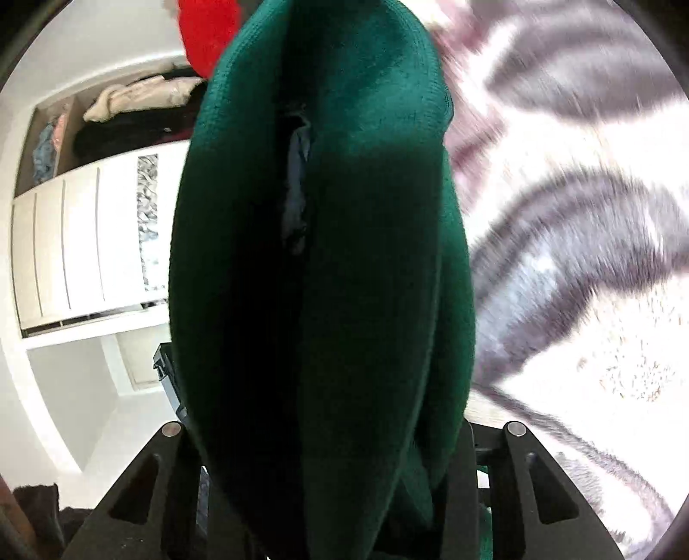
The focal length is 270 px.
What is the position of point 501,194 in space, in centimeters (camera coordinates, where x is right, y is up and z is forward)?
(8.4, 5.0, 11.5)

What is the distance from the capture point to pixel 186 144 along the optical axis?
131.3cm

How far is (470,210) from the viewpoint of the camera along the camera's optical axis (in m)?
0.136

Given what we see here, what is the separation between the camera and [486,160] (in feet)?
0.382

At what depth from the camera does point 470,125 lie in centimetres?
11.7

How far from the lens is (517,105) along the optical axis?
87mm

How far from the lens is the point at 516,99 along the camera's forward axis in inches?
3.37

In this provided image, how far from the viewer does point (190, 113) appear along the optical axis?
4.227 ft

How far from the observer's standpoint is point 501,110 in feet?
0.315

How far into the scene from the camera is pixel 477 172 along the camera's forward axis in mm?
125
